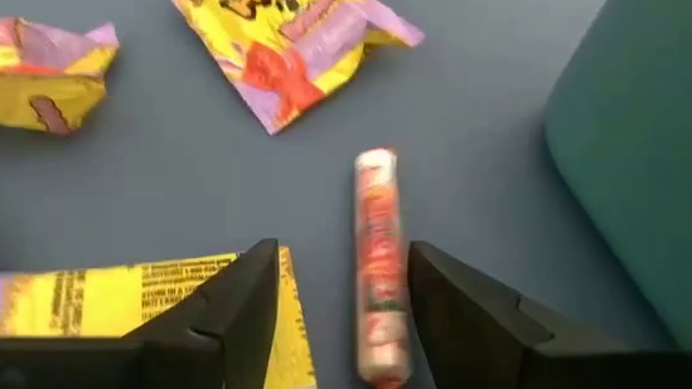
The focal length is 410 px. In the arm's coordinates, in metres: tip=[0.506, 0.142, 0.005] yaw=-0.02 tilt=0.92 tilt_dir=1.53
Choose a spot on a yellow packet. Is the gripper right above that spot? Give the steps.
Yellow packet: pixel (5, 71)
Where the gripper would land: (345, 264)
Offset right in the image ≈ -0.087 m
Offset up in the image ≈ 0.034 m
Image right, in the arm's axes = (cos(yaw), sin(yaw)) = (cos(-0.02), sin(-0.02)) = (1.000, -0.020)
Image up, in the arm's axes = (-sin(yaw), cos(yaw)) = (0.020, 1.000)
Move = offset right × image right + offset up × image up = -0.087 × (1.000, -0.020) + 0.034 × (0.020, 1.000) = (-0.086, 0.036) m
Goal = tip + move = (0.506, 0.142) + (-0.086, 0.036) = (0.420, 0.178) m
Distance to move = √((-0.086)² + 0.036²) = 0.093 m
Lined up (within 0.02 m)? 0.093 ≥ 0.02, so no
